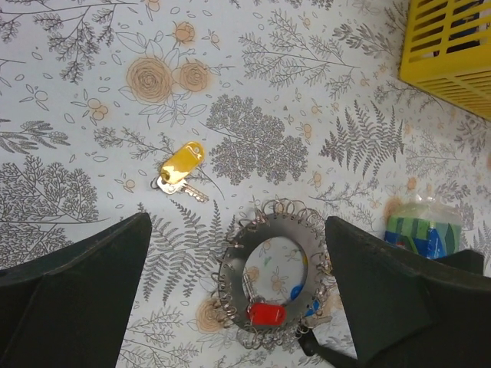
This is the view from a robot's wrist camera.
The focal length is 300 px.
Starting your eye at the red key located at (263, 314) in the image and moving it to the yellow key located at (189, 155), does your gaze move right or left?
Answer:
left
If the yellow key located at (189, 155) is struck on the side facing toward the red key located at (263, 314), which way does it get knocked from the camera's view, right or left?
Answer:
left
